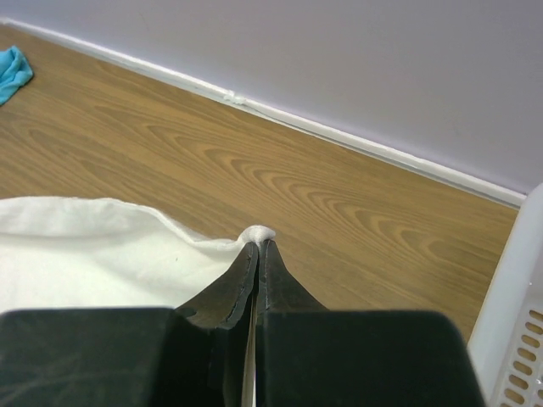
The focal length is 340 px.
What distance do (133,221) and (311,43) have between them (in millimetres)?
227

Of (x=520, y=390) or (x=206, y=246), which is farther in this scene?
(x=206, y=246)

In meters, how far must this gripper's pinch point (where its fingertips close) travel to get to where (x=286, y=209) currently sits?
0.162

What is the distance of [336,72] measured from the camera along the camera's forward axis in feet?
0.952

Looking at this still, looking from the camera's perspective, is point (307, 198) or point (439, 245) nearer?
point (439, 245)

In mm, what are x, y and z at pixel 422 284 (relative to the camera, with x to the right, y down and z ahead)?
(115, 60, 257)

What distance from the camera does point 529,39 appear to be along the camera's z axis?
0.622ft

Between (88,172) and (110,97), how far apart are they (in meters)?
0.117

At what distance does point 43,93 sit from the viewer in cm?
46.8

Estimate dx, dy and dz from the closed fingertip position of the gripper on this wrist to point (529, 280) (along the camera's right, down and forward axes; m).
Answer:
(0.126, 0.016, 0.007)

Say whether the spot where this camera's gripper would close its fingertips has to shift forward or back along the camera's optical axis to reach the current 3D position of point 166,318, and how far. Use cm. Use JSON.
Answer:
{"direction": "back", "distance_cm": 11.5}

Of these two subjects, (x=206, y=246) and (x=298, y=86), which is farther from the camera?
(x=298, y=86)

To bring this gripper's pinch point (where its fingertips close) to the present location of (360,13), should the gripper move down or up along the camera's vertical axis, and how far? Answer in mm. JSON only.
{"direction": "up", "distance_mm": 154}

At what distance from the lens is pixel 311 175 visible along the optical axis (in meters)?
0.322

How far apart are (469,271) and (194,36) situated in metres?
0.349

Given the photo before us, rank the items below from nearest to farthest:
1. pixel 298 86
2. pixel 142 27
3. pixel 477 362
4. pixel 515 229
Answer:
pixel 477 362
pixel 515 229
pixel 298 86
pixel 142 27

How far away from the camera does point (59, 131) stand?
422 millimetres

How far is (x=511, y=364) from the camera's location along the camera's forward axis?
0.213 metres

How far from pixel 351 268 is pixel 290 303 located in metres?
0.203

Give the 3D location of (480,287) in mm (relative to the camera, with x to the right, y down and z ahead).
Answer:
(155, 61, 248)

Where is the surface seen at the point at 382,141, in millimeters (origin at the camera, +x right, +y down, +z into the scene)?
(106, -63, 324)

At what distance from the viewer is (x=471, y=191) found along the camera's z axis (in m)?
0.287

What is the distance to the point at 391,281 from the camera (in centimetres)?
26.2

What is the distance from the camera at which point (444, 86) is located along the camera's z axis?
9.59 inches

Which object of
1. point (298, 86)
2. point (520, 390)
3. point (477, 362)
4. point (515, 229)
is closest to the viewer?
point (477, 362)

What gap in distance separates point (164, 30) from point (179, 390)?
0.426m

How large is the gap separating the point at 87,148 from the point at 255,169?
0.215 metres
